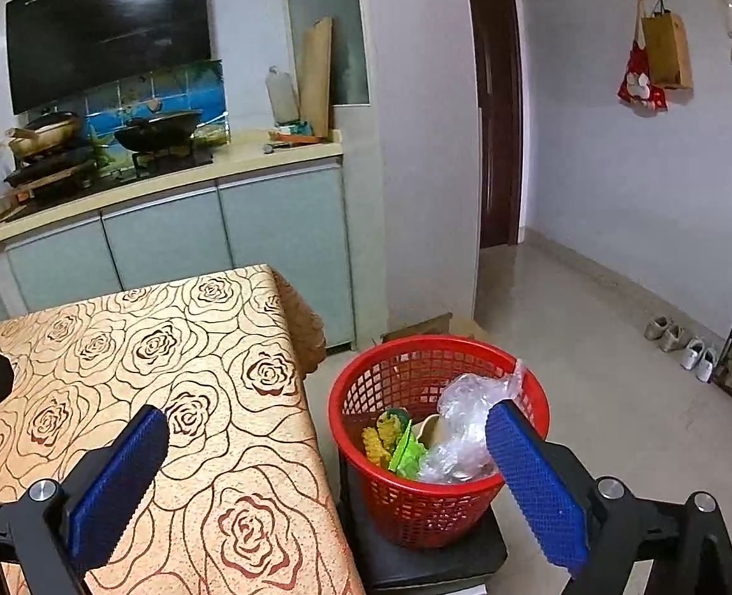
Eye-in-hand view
For the dark stool at (432, 568) versus the surface at (4, 254), closer to the camera is the dark stool at (432, 568).
Of the surface at (307, 326) and the red basket at (420, 492), the shallower in depth is the red basket at (420, 492).
The distance between the lens and the surface at (20, 384) is 13.8 inches.
Comparing how far the surface at (470, 246) and the surface at (131, 208) are from the camera, the nearer is the surface at (131, 208).
The straight-line distance between the red basket at (420, 492) and the dark stool at (432, 568) is 7.4 inches.
